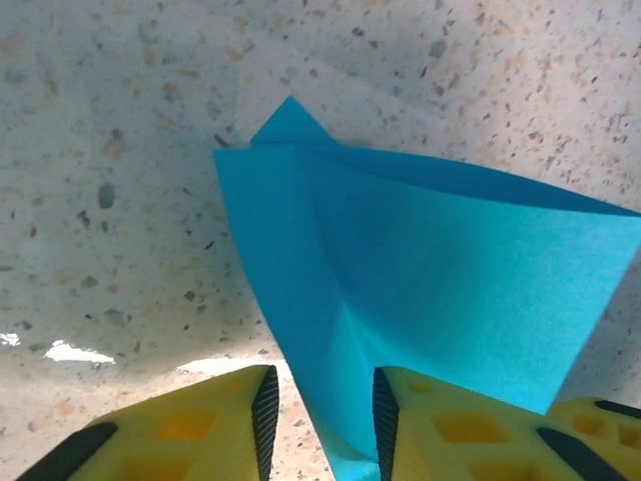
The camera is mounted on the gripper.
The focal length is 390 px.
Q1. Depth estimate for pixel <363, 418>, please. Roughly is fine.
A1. 5 inches

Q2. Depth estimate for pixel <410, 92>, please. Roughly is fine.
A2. 4 inches

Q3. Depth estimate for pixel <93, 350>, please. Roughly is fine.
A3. 4 inches

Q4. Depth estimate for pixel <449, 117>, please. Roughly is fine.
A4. 4 inches

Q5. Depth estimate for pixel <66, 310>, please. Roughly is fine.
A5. 3 inches

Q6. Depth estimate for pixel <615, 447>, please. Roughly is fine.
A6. 5 inches

